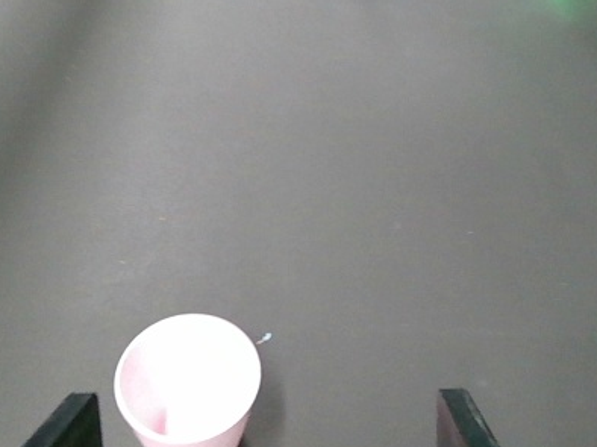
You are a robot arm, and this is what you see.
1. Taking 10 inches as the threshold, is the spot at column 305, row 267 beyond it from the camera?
yes
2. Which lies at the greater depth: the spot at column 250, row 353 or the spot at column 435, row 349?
the spot at column 435, row 349
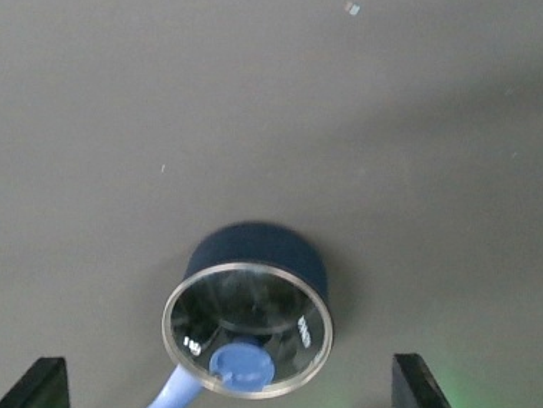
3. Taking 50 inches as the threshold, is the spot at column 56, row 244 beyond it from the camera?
no
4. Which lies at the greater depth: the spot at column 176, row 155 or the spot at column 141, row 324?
the spot at column 141, row 324
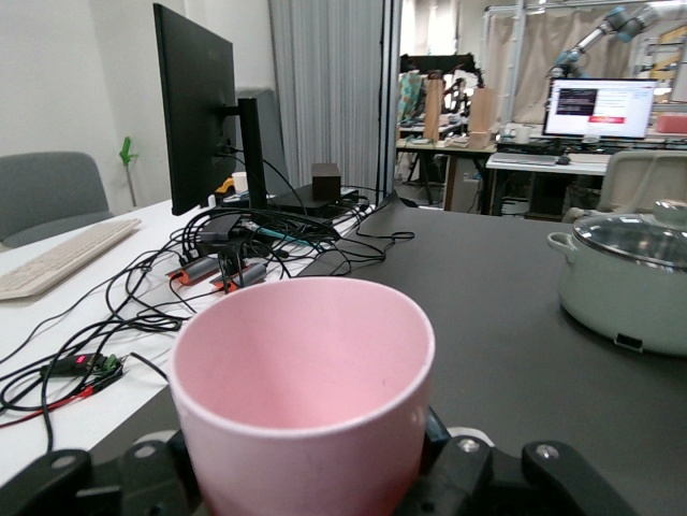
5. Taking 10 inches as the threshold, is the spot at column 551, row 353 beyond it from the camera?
yes
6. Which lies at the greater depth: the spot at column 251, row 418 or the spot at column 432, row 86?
the spot at column 432, row 86
